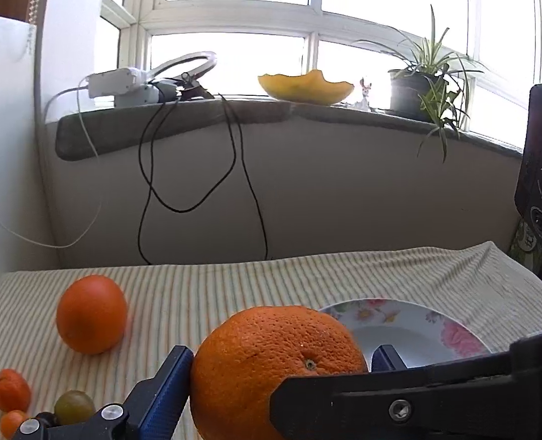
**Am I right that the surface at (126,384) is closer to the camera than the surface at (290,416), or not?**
No.

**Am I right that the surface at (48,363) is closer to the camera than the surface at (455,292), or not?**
Yes.

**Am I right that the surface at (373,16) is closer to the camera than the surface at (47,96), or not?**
No.

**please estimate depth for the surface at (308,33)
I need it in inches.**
44.3 in.

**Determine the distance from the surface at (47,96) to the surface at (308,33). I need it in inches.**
40.9 in.

